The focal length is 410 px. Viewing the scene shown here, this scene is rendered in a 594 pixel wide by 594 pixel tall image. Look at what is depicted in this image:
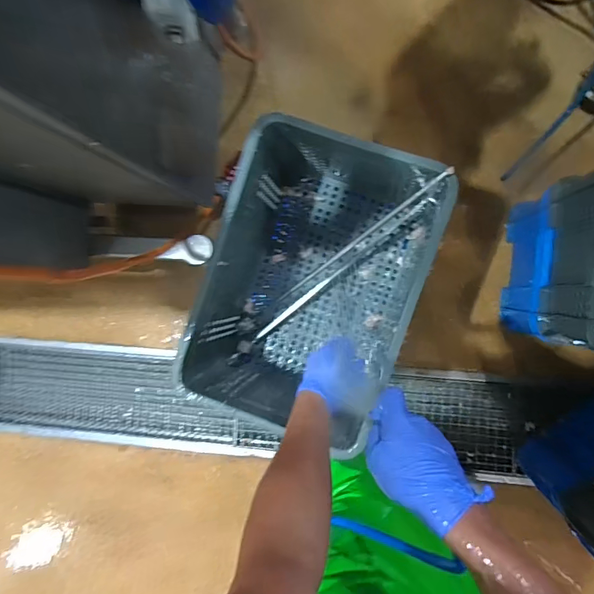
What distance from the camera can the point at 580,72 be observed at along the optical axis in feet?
3.041

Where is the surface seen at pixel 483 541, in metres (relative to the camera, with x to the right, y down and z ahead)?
(0.148, 0.193, 0.314)

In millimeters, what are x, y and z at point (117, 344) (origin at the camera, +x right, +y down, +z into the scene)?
(-512, 135, 1194)

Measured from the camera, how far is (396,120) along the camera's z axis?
102.5cm

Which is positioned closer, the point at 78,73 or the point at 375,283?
the point at 78,73

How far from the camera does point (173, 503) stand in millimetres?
1235

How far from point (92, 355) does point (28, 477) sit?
17.36 inches

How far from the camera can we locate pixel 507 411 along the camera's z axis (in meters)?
1.010

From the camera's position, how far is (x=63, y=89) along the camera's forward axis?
504 millimetres

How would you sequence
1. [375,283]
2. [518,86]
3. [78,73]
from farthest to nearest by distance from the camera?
[518,86]
[375,283]
[78,73]

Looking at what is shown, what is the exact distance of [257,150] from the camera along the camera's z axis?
66.7 cm

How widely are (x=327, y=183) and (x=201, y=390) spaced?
48.4 centimetres

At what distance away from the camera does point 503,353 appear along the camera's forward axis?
3.311 ft

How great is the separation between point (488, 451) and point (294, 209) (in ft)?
2.554

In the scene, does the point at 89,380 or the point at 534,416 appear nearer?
the point at 534,416

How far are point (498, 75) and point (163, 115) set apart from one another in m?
0.811

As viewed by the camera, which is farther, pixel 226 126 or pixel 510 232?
pixel 226 126

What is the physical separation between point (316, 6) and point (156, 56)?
58.9cm

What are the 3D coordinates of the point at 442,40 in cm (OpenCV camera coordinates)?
(36.4, -64.2, 100.1)

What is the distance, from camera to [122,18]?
58.2 cm

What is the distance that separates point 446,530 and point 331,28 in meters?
1.128

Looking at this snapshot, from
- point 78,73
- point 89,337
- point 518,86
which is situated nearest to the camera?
point 78,73

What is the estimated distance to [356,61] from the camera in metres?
1.029
